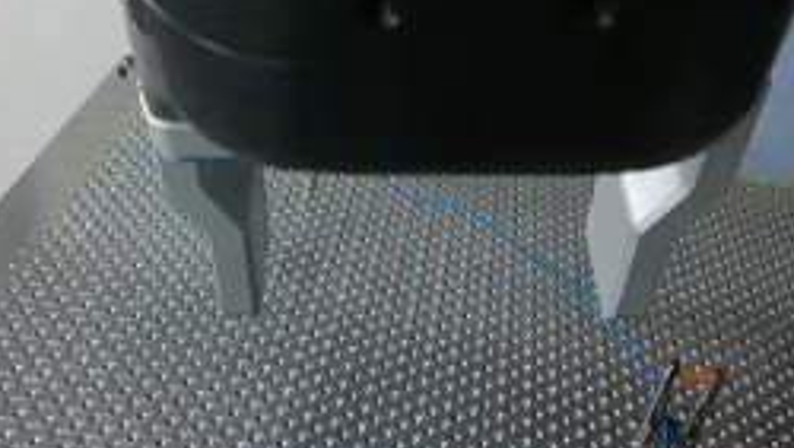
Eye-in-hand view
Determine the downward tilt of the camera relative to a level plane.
34°.

